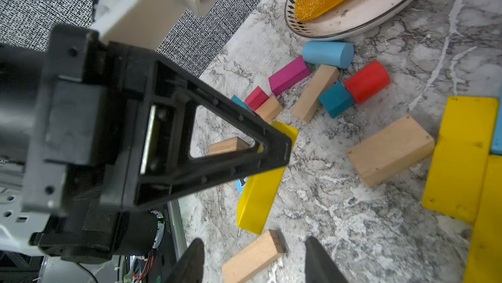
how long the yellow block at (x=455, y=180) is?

3.6 inches

